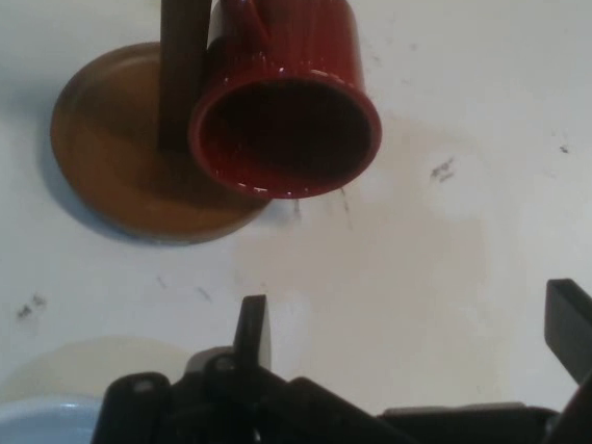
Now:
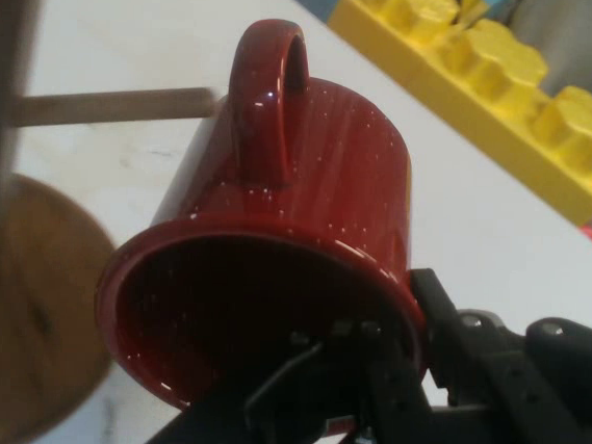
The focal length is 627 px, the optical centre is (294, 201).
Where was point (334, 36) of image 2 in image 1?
out of view
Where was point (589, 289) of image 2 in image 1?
out of view
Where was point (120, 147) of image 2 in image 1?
hidden
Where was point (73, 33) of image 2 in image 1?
out of view
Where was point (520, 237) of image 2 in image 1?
out of view
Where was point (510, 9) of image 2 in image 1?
out of view
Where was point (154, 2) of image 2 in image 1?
out of view
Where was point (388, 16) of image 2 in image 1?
out of view
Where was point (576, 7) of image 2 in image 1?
out of view
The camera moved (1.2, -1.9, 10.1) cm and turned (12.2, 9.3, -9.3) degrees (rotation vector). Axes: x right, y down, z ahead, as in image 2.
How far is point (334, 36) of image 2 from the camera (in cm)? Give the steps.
Match in image 1: out of view, so can't triangulate
Estimated depth ≈ 58.6 cm
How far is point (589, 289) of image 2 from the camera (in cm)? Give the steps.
Match in image 1: out of view, so can't triangulate
Estimated depth ≈ 50.7 cm
